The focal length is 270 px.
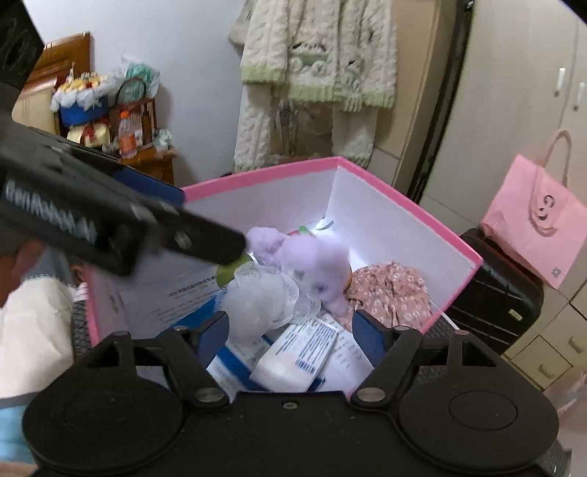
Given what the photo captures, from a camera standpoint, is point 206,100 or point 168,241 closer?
point 168,241

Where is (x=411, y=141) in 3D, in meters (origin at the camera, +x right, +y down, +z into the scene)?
(0.486, -0.452, 0.946)

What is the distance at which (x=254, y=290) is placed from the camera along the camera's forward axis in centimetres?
21.5

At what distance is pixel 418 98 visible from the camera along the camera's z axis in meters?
0.822

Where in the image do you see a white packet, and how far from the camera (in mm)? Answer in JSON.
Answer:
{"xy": [297, 354], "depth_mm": 199}

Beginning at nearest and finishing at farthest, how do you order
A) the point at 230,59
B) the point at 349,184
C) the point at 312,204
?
the point at 349,184 → the point at 312,204 → the point at 230,59

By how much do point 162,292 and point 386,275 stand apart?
0.223 metres

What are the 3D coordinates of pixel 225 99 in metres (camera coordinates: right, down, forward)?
(-0.322, -0.787, 1.196)

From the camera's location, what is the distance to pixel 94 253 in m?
0.064

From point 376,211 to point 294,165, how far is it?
3.98 inches

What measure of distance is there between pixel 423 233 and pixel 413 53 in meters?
0.937

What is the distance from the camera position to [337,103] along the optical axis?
812 millimetres

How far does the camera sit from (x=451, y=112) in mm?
677

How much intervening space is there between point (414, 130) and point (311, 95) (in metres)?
0.459

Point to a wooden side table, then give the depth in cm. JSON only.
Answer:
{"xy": [150, 158], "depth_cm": 83.8}

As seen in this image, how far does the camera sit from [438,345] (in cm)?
8.4

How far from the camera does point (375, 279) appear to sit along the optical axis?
0.874 ft

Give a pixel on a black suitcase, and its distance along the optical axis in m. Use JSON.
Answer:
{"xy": [492, 294], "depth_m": 0.599}

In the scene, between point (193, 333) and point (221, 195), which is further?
point (221, 195)

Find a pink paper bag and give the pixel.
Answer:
(536, 220)

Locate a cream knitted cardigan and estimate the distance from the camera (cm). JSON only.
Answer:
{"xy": [319, 55], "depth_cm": 64.8}

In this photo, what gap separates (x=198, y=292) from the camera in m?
0.268
